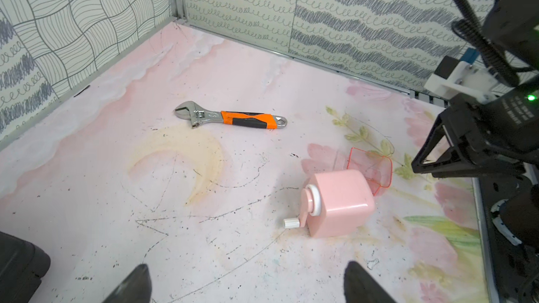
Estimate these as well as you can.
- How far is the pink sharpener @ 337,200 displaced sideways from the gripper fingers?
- 10.2 cm right.
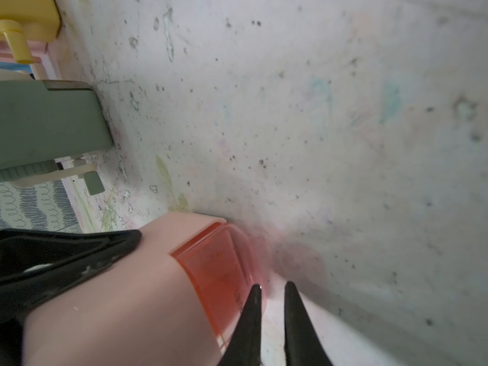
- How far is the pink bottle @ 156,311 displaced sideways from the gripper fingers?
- 4.3 cm left.
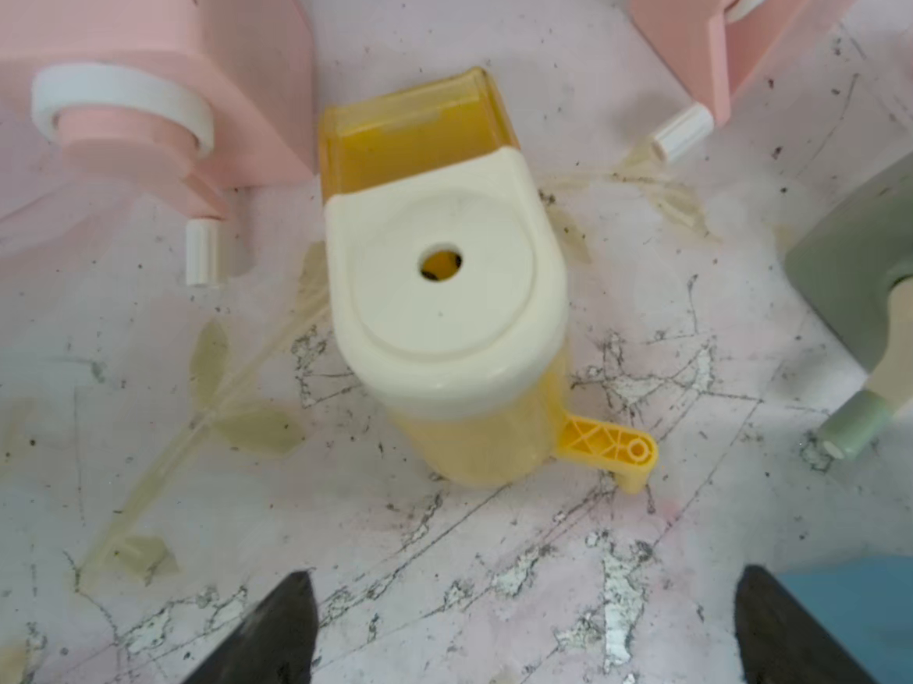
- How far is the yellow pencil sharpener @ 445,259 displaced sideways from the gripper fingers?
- 1.7 cm left.
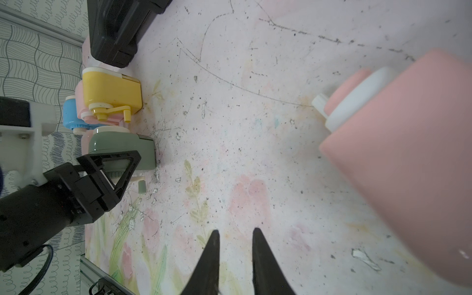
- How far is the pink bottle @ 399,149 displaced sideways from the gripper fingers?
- 6.0 cm right.
